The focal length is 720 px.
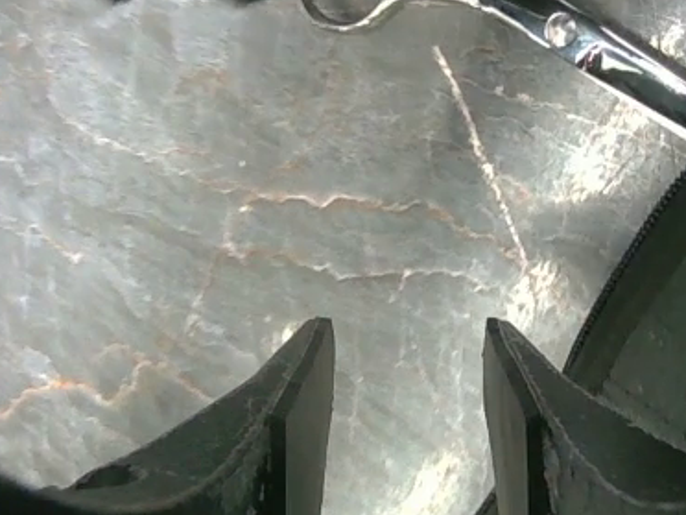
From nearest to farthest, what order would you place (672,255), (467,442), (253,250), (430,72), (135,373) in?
(672,255)
(430,72)
(467,442)
(253,250)
(135,373)

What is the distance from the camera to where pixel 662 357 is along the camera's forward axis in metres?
0.15

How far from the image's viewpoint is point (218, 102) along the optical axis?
9.19 inches

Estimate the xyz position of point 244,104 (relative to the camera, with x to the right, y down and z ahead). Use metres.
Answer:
(-0.030, -0.048, 0.227)

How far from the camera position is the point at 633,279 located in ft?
0.51

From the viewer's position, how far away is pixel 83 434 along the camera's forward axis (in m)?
0.33

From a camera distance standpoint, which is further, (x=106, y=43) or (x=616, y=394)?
(x=106, y=43)

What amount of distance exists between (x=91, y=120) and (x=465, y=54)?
0.520 ft

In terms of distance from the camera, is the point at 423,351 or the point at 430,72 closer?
the point at 430,72

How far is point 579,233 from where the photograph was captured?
16.9cm

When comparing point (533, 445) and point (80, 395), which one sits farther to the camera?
point (80, 395)

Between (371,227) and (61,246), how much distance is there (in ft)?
0.52

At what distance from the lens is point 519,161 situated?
17.4 centimetres

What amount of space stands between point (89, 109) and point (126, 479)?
0.738 ft

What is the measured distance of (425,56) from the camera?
0.18 meters

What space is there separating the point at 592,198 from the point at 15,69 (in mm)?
240

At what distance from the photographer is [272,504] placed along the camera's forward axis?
0.09 meters

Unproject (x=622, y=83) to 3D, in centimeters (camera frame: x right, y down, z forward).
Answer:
(6.2, -3.9, 15.4)

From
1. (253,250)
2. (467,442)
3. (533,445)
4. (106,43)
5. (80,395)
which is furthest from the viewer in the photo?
(80,395)

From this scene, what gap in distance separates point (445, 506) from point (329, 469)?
0.04 meters

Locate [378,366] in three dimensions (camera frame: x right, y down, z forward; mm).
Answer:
(11, 33, 218)

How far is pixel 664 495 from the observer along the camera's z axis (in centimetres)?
6.3

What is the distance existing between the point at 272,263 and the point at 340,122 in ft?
0.18
